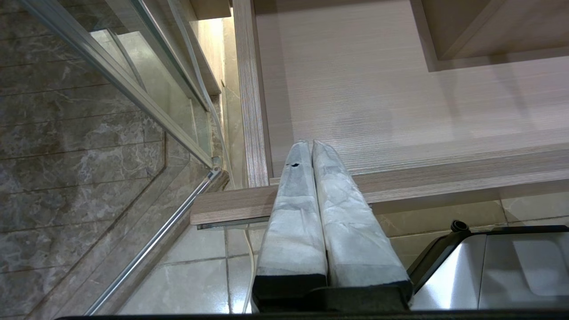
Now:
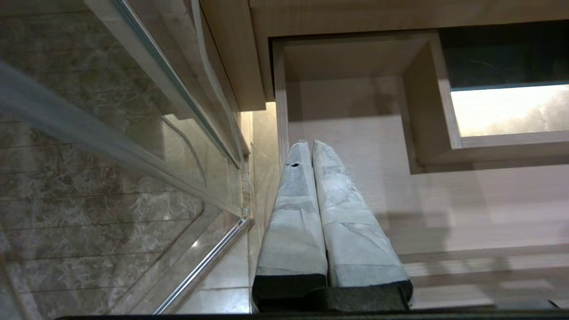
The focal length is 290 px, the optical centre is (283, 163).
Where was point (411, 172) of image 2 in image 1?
[430, 69]
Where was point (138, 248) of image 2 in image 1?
[83, 217]
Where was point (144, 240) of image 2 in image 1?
[91, 206]
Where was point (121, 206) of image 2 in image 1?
[62, 168]
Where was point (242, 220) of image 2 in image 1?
[213, 172]
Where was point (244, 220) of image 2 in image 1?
[215, 172]
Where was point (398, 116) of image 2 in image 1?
[403, 2]
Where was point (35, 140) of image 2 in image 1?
out of view
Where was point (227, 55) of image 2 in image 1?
out of view
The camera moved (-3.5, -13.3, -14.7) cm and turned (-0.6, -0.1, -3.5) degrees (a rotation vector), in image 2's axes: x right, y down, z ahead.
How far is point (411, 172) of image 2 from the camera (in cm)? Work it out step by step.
In image 1: (430, 69)
Lens distortion: small
With the camera's turn undone = (430, 69) rotated by (0.6, 0.1, 3.5) degrees = (437, 75)
Shift in y = 75 − 172 = -97 px
Pixels from centre = 75 − 163 = -88 px
Depth = (focal length × move down − pixels from centre × move ahead) / shift = (290 × (-13.3) − (-88) × (-14.7)) / (-97) = (-3857 − 1293.6) / (-97) = -5150.6 / (-97) = 53.1 cm
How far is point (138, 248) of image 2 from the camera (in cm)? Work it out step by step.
In image 1: (83, 217)
Lens distortion: small
With the camera's turn undone = (83, 217) rotated by (0.6, 0.1, 3.5) degrees = (81, 202)
Shift in x = 81 − 138 = -57 px
Pixels from centre = 81 − 283 = -202 px
Depth = (focal length × move right − pixels from centre × move ahead) / shift = (290 × (-3.5) − (-202) × (-14.7)) / (-57) = (-1015 − 2969.4) / (-57) = -3984.4 / (-57) = 69.9 cm
